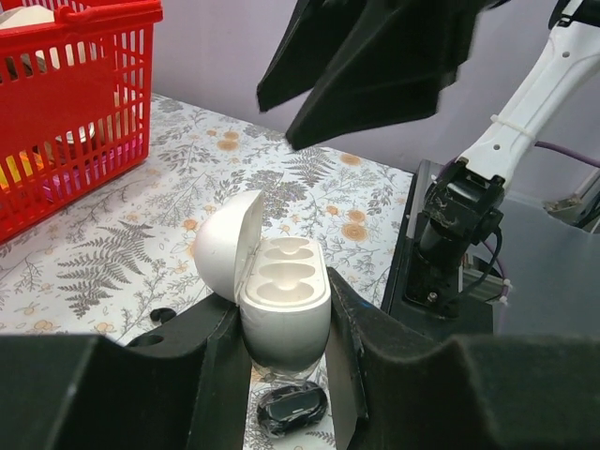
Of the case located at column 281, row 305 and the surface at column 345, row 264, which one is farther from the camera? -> The surface at column 345, row 264
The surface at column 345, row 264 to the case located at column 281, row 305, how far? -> 41.9 centimeters
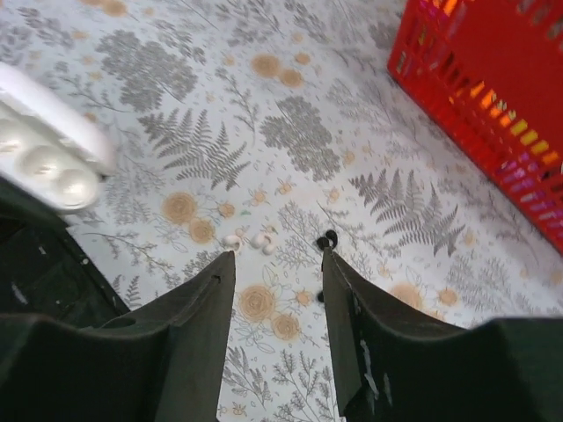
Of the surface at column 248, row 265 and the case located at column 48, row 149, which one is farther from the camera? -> The surface at column 248, row 265
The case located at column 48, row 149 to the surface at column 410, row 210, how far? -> 39.4 centimeters
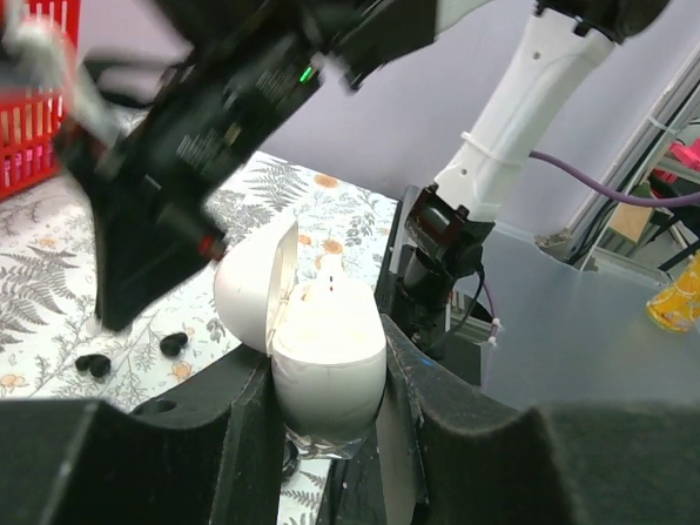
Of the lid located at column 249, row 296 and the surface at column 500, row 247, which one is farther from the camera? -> The surface at column 500, row 247
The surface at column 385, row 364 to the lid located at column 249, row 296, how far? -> 3.3 centimeters
